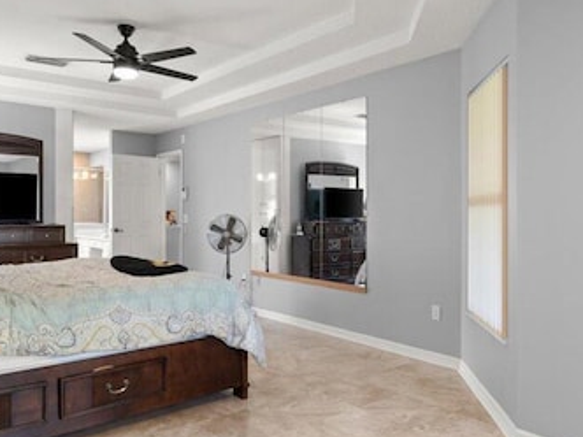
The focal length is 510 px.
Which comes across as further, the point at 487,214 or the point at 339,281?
the point at 339,281

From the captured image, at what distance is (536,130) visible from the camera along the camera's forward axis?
2672 millimetres

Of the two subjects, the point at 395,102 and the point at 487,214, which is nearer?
the point at 487,214

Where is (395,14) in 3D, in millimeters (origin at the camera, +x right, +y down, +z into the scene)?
(739, -1447, 3619)

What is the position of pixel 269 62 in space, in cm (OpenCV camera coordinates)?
(-21, -145, 471)

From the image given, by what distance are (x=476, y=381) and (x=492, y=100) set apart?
1.87 m

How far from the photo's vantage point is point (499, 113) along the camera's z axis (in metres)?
3.08

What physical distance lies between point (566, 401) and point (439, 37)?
254 centimetres

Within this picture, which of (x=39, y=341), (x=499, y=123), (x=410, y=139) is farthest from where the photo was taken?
(x=410, y=139)

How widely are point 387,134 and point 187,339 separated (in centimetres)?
258

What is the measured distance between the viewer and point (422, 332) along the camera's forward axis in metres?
4.29

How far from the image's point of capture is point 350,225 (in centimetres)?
491

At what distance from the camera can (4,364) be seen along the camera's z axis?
244cm

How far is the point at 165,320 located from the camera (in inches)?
117

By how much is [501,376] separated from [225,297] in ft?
5.61

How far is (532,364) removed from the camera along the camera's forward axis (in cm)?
267

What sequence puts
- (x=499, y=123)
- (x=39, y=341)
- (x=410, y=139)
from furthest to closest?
(x=410, y=139), (x=499, y=123), (x=39, y=341)

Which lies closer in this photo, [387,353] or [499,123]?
[499,123]

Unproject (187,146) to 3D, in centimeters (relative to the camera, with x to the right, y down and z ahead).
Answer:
(-148, -102, 716)

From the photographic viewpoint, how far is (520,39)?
2722 mm

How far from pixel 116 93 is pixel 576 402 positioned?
213 inches

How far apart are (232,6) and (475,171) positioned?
210 centimetres

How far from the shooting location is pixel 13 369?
246 cm
